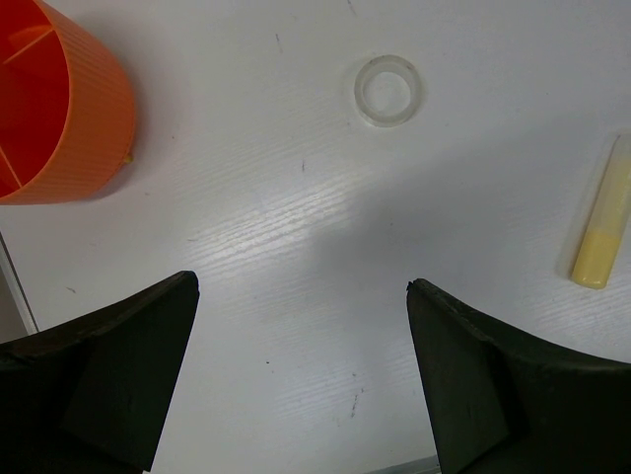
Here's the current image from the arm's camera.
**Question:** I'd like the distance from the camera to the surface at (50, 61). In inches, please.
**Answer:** About 10.3 in.

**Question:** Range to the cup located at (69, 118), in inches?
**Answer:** About 9.5 in.

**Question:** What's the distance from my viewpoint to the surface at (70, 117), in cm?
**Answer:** About 24.0 cm.

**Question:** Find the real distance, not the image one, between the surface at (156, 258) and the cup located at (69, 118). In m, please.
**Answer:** About 0.139 m.

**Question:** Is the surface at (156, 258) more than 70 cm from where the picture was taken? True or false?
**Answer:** False.

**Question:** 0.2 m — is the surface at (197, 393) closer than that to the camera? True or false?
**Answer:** False.

